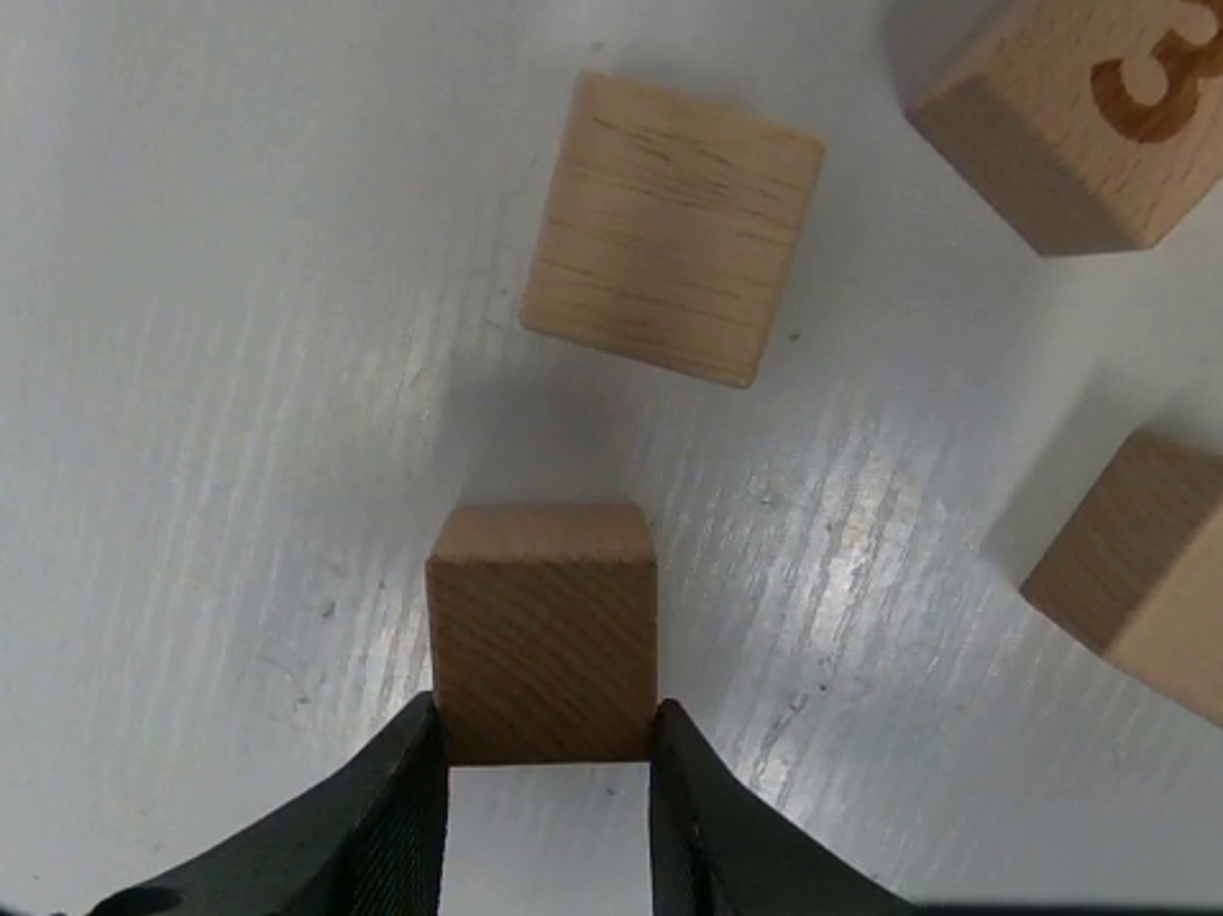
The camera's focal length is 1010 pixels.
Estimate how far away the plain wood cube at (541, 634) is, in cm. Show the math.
Actual span ≈ 2.9 cm
Opposite edges: (431, 634), (656, 634)
Apparent span = 656 - 431 = 225 px
Depth = focal length · actual span / apparent span = 1010 · 2.9 / 225 = 13.0 cm
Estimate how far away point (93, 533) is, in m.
0.160
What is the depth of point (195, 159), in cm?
14.3
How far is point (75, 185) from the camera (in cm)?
14.4
